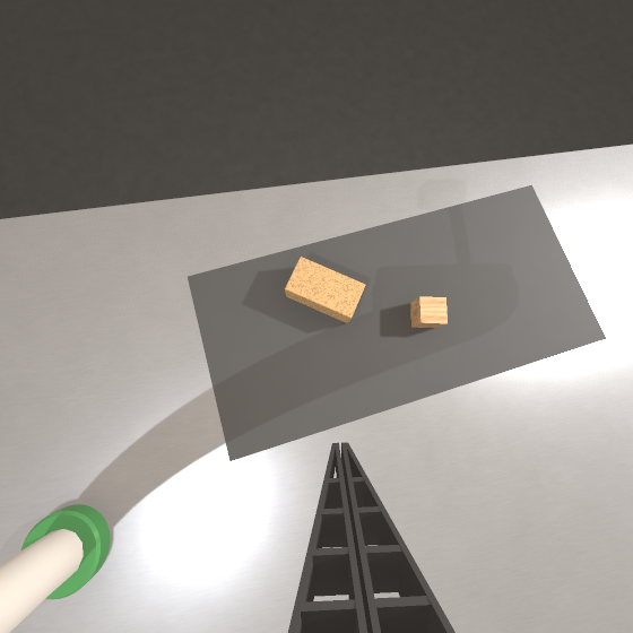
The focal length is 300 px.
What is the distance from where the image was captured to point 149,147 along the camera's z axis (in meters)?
1.507

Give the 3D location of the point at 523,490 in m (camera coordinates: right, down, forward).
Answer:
(0.272, 0.227, 0.390)

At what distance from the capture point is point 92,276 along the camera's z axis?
42.5cm

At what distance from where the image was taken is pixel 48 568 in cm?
29.6

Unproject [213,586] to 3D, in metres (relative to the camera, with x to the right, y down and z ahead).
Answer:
(-0.124, 0.323, 0.356)

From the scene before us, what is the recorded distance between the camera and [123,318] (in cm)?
41.5

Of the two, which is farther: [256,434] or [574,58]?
[574,58]

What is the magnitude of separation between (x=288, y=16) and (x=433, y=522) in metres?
2.404

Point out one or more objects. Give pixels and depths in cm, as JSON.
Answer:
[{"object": "box", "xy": [324, 289], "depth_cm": 39.2}, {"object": "cube", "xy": [428, 312], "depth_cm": 39.5}]

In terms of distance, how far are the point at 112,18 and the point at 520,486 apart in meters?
2.666

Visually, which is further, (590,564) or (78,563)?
(590,564)

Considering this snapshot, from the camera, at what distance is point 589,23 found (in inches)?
69.98

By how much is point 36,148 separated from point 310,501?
2070 mm

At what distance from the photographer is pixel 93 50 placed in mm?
1610

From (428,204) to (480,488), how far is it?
41.1 centimetres

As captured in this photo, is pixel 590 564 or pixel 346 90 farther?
pixel 346 90

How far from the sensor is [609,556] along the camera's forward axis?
0.378 metres

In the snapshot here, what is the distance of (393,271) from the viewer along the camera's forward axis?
0.443 m
